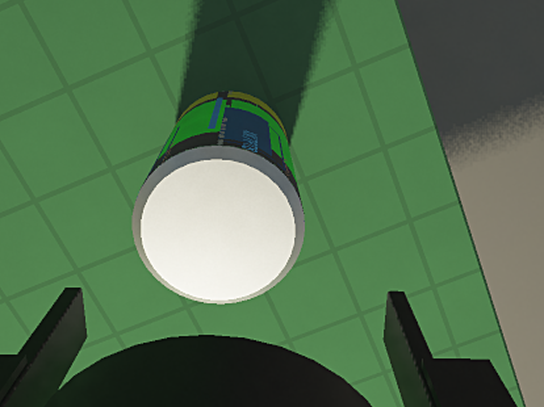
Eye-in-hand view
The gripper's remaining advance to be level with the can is 2.3 in.
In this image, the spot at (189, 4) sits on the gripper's left.
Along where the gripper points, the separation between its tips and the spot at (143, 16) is 6.9 in.
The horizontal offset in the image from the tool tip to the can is 0.3 in left.
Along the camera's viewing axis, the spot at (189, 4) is 11.9 in out.
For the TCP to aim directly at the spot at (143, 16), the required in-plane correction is 2.3 in left and 3.0 in up.
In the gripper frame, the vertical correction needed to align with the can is 0.5 in up.
